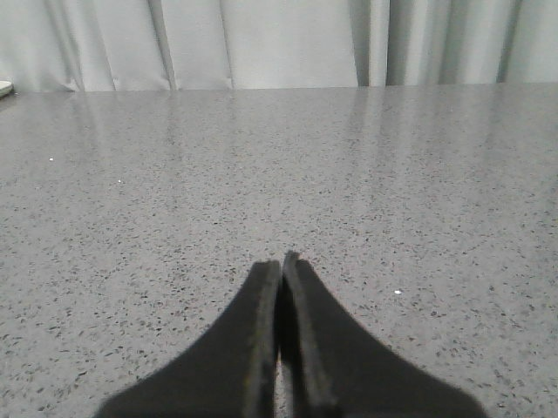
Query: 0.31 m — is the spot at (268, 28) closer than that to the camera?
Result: no
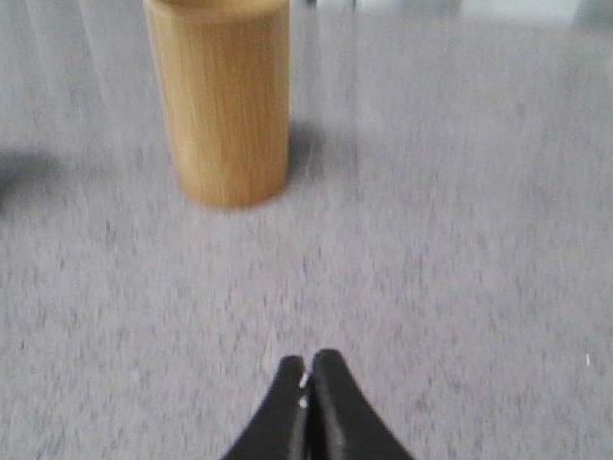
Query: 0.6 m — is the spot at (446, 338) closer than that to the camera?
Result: yes
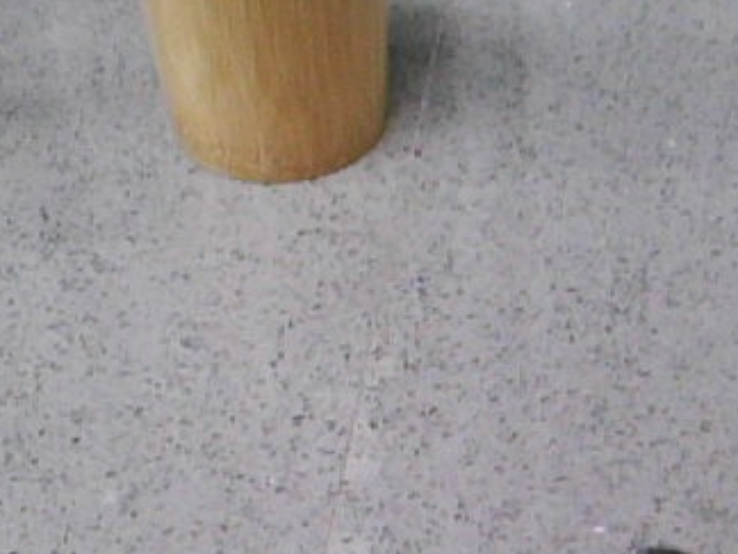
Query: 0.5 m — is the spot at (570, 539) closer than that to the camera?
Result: yes
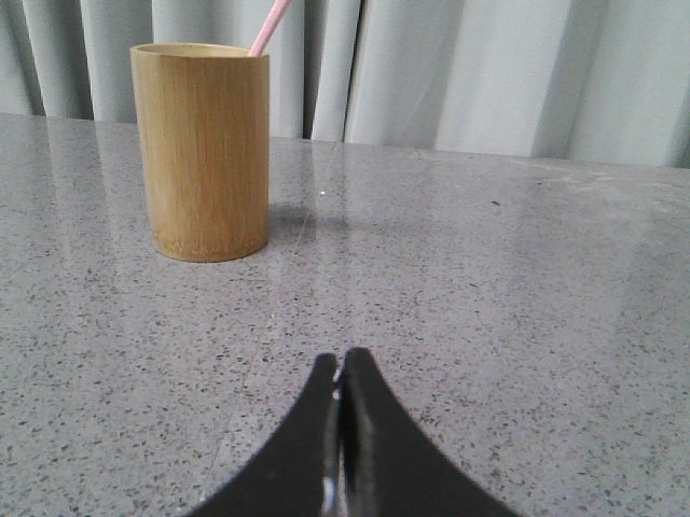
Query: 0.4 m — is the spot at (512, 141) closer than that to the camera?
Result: no
